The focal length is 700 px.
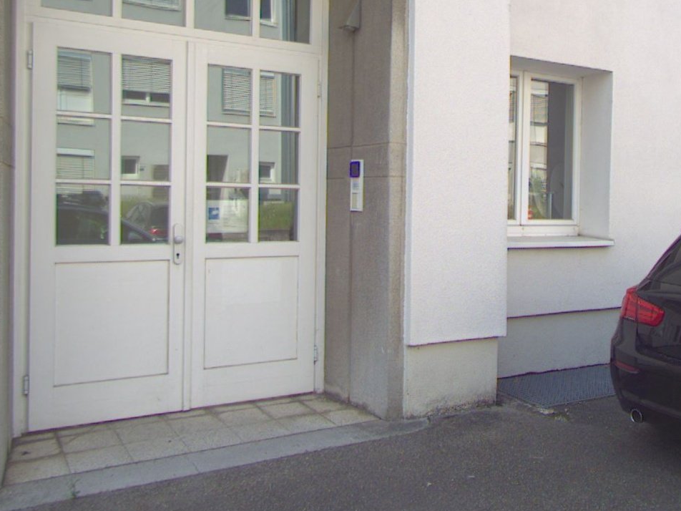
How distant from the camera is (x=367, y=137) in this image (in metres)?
4.62

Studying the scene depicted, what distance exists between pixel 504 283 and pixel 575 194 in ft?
4.61

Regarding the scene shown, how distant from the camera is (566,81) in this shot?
6.29 m

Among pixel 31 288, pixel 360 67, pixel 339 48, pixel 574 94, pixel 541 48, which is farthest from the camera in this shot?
pixel 574 94

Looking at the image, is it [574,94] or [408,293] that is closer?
[408,293]

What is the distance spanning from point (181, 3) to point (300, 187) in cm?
141

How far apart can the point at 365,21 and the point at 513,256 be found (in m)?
2.15

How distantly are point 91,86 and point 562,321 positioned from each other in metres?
5.70

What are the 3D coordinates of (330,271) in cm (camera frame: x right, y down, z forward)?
(-6, 10, 499)

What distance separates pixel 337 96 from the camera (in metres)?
4.99

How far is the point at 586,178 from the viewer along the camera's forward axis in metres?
6.25

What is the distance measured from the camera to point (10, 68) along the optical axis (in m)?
4.16

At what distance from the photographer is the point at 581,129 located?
625 cm

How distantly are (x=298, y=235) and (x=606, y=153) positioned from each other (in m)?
2.90

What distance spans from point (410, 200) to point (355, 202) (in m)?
0.43

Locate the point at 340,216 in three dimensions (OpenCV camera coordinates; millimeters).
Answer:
(12, -259, 4889)

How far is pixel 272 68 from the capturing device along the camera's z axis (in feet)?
16.0

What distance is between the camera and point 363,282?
466cm

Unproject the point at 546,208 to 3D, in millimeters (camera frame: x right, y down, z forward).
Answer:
(2047, -441, 6795)

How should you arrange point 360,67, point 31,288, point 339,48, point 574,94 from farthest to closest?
point 574,94 > point 339,48 > point 360,67 > point 31,288

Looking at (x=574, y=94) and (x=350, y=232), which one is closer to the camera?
(x=350, y=232)

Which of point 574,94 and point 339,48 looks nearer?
point 339,48

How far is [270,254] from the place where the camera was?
16.4 ft
